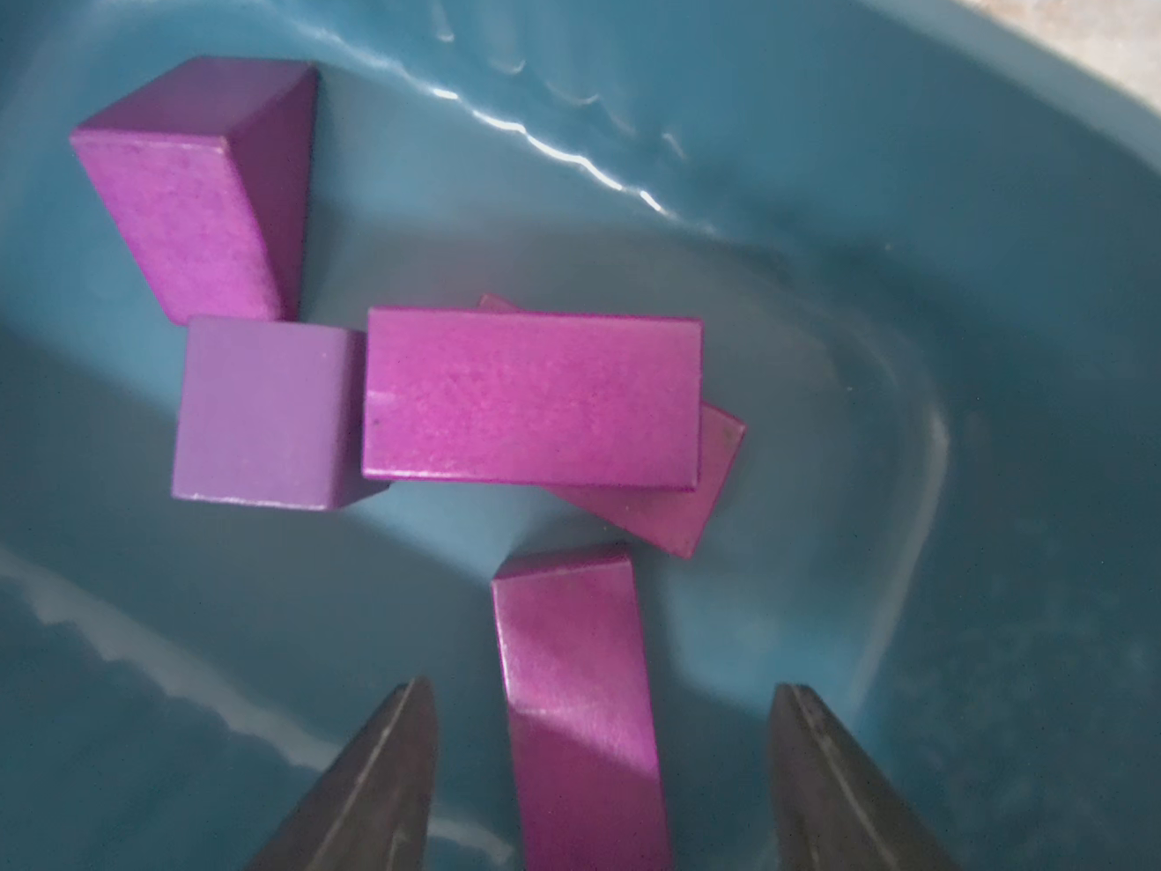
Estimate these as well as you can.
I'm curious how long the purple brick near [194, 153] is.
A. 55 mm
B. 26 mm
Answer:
A
